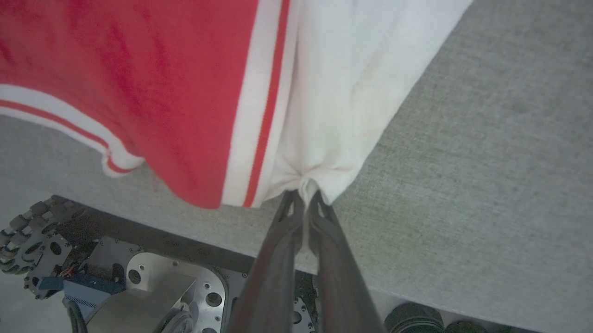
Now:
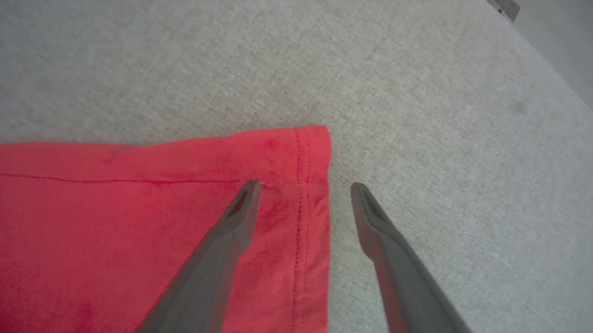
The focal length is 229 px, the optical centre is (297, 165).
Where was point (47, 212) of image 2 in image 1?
out of view
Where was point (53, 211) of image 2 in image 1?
out of view
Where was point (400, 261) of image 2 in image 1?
on the gripper
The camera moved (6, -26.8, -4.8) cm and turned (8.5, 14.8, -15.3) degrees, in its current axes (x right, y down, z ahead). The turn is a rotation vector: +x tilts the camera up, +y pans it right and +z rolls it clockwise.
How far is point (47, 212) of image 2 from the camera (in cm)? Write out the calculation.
Same point in image 1: out of view, so can't triangulate
Depth by eye ≈ 10.3 cm
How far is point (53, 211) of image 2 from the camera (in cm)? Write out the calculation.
Same point in image 1: out of view, so can't triangulate
Depth by eye ≈ 10.4 cm
